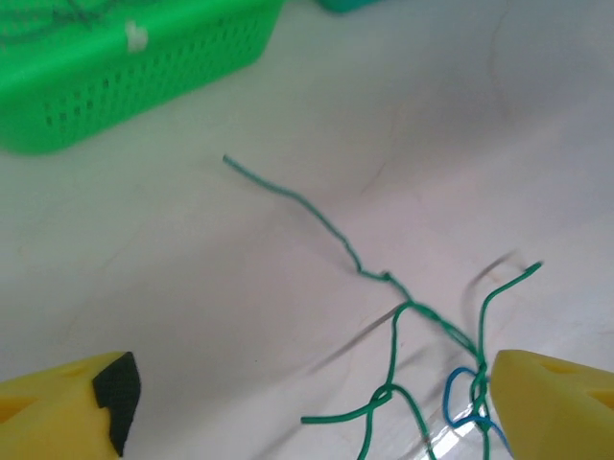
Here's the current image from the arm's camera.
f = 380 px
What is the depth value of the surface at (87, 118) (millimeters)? The depth is 207mm.
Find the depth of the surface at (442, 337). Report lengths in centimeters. It's about 24cm away.
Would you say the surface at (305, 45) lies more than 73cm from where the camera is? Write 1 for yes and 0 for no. 0
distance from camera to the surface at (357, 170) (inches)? About 11in from the camera.
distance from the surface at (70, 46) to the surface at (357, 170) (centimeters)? ~18cm
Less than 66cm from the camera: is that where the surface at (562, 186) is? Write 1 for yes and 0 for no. 1
